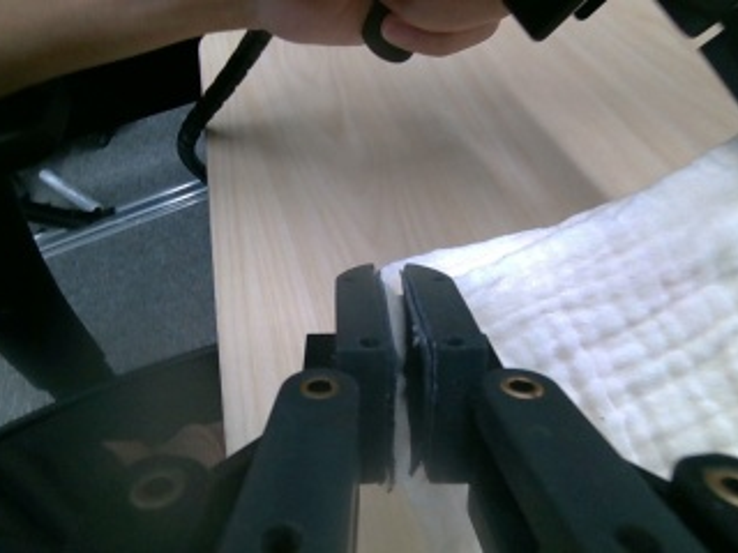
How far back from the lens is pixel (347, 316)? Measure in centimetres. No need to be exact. 9 centimetres.
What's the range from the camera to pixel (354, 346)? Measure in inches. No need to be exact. Maybe 3 inches.
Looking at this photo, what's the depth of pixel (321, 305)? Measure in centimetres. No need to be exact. The depth is 20 centimetres.
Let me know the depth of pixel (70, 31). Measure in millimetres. It's about 196 millimetres away.
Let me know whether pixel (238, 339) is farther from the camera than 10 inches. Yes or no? No.
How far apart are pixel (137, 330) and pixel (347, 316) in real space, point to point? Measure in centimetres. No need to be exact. Looks like 110 centimetres.
